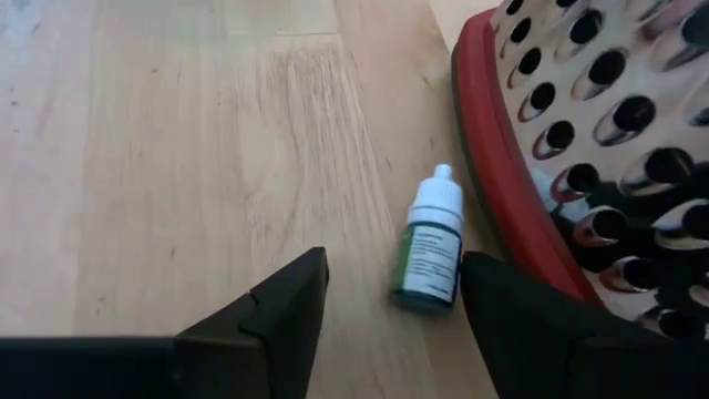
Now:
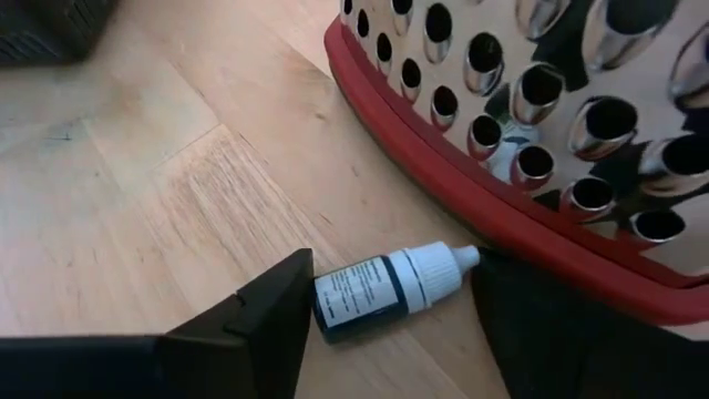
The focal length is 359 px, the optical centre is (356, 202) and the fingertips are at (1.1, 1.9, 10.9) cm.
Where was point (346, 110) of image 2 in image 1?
[449, 90]
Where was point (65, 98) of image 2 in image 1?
out of view
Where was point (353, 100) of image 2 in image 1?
[463, 88]
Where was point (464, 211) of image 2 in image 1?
[503, 218]
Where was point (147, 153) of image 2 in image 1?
[265, 19]
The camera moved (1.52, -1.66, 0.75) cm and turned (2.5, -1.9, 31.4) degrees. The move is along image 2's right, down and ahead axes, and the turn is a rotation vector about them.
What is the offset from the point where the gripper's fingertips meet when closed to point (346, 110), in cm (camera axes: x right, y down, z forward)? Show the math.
Match in image 1: (449, 90)
Lens distortion: small
Without the rotation = (449, 90) rotated by (-2.5, 1.9, -31.4) degrees = (392, 71)
Parallax in x = 392 − 346 = 46 px
Pixels from centre = 392 − 356 = 36 px
Depth = (focal length × move right − pixels from centre × move ahead) / parallax = (359 × 1.52 − 36 × 0.75) / 46 = (545.68 − 27) / 46 = 518.68 / 46 = 11.3 cm
Right of the camera = (x − centre x) × depth / focal length = (346 − 356) × 11.3 / 359 = -0.3 cm
Down from the camera = (y − centre y) × depth / focal length = (110 − 202) × 11.3 / 359 = -2.9 cm
Offset = (right, down, depth) − fingertips = (-0.3, -2.9, 11.3) − (1.1, 1.9, 10.9) = (-1.4, -4.8, 0.4) cm
Between the fingers? no
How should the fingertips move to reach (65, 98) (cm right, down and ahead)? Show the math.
Match in image 1: out of view, so can't triangulate
Depth ≈ 13.1 cm
Right of the camera = (x − centre x) × depth / focal length = (65 − 356) × 13.1 / 359 = -10.6 cm
Down from the camera = (y − centre y) × depth / focal length = (98 − 202) × 13.1 / 359 = -3.8 cm
Offset = (right, down, depth) − fingertips = (-10.6, -3.8, 13.1) − (1.1, 1.9, 10.9) = (-11.7, -5.7, 2.2) cm
Between the fingers? no
